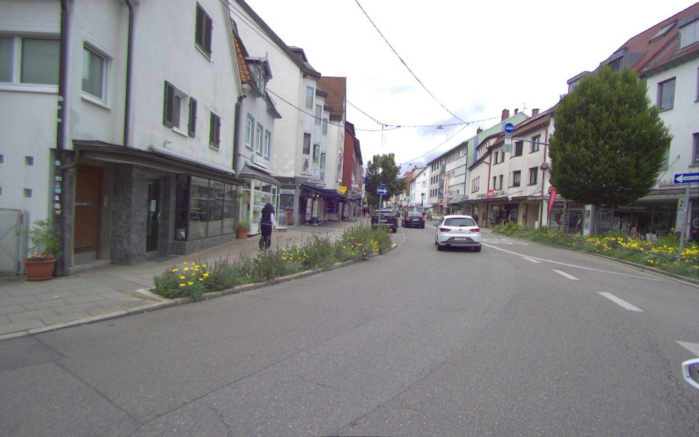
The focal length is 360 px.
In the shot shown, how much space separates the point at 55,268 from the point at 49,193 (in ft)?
4.79

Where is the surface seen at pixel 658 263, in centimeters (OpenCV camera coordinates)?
(891, 119, 1044)

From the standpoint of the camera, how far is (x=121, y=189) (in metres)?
8.54

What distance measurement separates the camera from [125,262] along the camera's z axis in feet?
27.8

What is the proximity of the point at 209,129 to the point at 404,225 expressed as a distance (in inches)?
761

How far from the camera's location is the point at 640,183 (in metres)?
17.1

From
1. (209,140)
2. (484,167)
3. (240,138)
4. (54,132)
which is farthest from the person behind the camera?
(484,167)

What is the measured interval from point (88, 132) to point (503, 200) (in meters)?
36.9

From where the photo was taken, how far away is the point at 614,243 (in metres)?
13.9

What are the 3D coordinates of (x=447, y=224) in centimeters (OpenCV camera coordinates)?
(376, 14, 1409)

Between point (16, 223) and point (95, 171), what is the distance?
1821 mm

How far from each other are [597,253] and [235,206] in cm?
1489

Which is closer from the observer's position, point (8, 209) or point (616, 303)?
point (616, 303)

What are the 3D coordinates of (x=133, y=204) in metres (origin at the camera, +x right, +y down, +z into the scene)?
(-5.30, -0.39, 8.68)

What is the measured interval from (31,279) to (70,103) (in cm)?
334

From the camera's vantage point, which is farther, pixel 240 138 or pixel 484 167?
pixel 484 167

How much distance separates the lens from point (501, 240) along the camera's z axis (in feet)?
59.9

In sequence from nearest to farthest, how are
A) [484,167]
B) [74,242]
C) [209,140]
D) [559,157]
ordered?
[74,242] → [209,140] → [559,157] → [484,167]

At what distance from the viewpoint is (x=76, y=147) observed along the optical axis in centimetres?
727

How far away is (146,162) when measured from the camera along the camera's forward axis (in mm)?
9181

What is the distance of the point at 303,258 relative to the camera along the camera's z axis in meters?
9.33

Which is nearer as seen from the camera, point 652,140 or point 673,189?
point 652,140

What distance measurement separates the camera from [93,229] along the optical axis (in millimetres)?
8425
